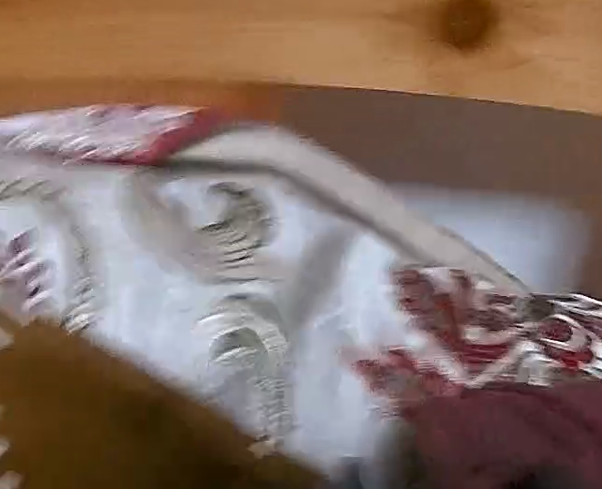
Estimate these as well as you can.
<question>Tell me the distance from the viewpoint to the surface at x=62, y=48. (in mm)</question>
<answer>237 mm.</answer>
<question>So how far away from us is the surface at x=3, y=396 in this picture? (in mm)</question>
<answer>162 mm.</answer>
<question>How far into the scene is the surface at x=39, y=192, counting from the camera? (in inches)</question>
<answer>8.3 in.</answer>
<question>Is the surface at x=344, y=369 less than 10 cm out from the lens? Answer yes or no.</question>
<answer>No.</answer>
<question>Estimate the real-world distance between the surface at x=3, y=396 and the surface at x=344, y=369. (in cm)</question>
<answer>10.4 cm.</answer>
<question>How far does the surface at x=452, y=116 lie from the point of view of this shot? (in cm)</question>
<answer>25.7 cm.</answer>
